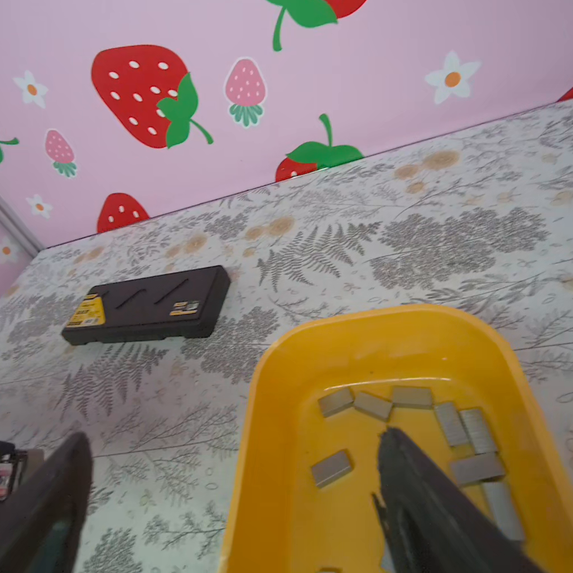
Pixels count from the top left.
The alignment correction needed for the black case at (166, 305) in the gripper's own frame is 0.08 m to the left and 0.19 m down.
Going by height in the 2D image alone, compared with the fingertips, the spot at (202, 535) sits lower.
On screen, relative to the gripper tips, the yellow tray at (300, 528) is lower.
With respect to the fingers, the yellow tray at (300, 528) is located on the right.
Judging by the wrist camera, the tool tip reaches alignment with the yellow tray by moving down.
